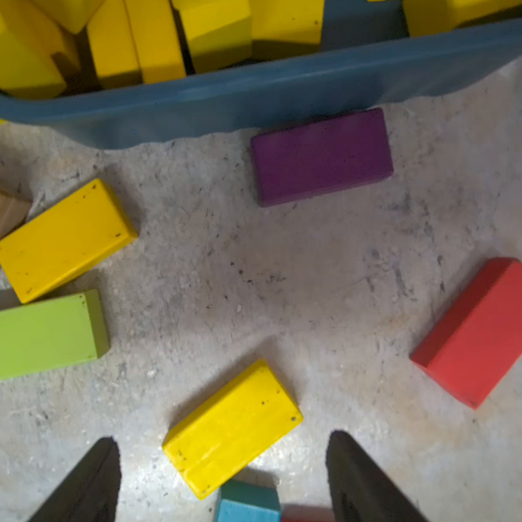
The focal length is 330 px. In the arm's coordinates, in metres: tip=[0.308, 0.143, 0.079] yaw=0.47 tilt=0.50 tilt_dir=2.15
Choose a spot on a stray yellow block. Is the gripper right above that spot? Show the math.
Stray yellow block: pixel (251, 413)
Spot straight below the gripper: (228, 400)
Gap right in the image ≈ 0.010 m
Gap up in the image ≈ -0.005 m
Image right, in the arm's axes = (cos(yaw), sin(yaw)) = (cos(0.47), sin(0.47)) = (0.892, 0.453)
Image up, in the arm's axes = (-sin(yaw), cos(yaw)) = (-0.453, 0.892)
Move = gap right × image right + gap up × image up = 0.010 × (0.892, 0.453) + (-0.005) × (-0.453, 0.892) = (0.011, 0.000) m
New position = tip + move = (0.308, 0.143) + (0.011, 0.000) = (0.319, 0.143) m
Length of the move = √(0.011² + 0.000²) = 0.011 m
Lined up (within 0.02 m)? 0.011 < 0.02, so yes
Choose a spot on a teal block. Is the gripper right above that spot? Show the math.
Teal block: pixel (247, 509)
Spot straight below the gripper: (228, 400)
Gap right in the image ≈ 0.008 m
Gap up in the image ≈ -0.046 m
Image right, in the arm's axes = (cos(yaw), sin(yaw)) = (cos(0.47), sin(0.47)) = (0.892, 0.453)
Image up, in the arm's axes = (-sin(yaw), cos(yaw)) = (-0.453, 0.892)
Move = gap right × image right + gap up × image up = 0.008 × (0.892, 0.453) + (-0.046) × (-0.453, 0.892) = (0.028, -0.037) m
New position = tip + move = (0.308, 0.143) + (0.028, -0.037) = (0.336, 0.106) m
Length of the move = √(0.028² + (-0.037)²) = 0.046 m
Lined up (within 0.02 m)? 0.046 ≥ 0.02, so no
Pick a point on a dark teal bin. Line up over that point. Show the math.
Dark teal bin: pixel (290, 102)
Spot straight below the gripper: (228, 400)
Gap right in the image ≈ 0.023 m
Gap up in the image ≈ 0.114 m
Image right, in the arm's axes = (cos(yaw), sin(yaw)) = (cos(0.47), sin(0.47)) = (0.892, 0.453)
Image up, in the arm's axes = (-sin(yaw), cos(yaw)) = (-0.453, 0.892)
Move = gap right × image right + gap up × image up = 0.023 × (0.892, 0.453) + 0.114 × (-0.453, 0.892) = (-0.031, 0.112) m
New position = tip + move = (0.308, 0.143) + (-0.031, 0.112) = (0.277, 0.255) m
Length of the move = √((-0.031)² + 0.112²) = 0.116 m
Already lined up (within 0.02 m)? 0.116 ≥ 0.02, so no
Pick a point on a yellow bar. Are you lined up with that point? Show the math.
Yellow bar: pixel (159, 25)
Spot straight below the gripper: (228, 400)
Gap right in the image ≈ -0.024 m
Gap up in the image ≈ 0.133 m
Image right, in the arm's axes = (cos(yaw), sin(yaw)) = (cos(0.47), sin(0.47)) = (0.892, 0.453)
Image up, in the arm's axes = (-sin(yaw), cos(yaw)) = (-0.453, 0.892)
Move = gap right × image right + gap up × image up = -0.024 × (0.892, 0.453) + 0.133 × (-0.453, 0.892) = (-0.082, 0.108) m
New position = tip + move = (0.308, 0.143) + (-0.082, 0.108) = (0.226, 0.251) m
Length of the move = √((-0.082)² + 0.108²) = 0.136 m
Lined up (within 0.02 m)? 0.136 ≥ 0.02, so no
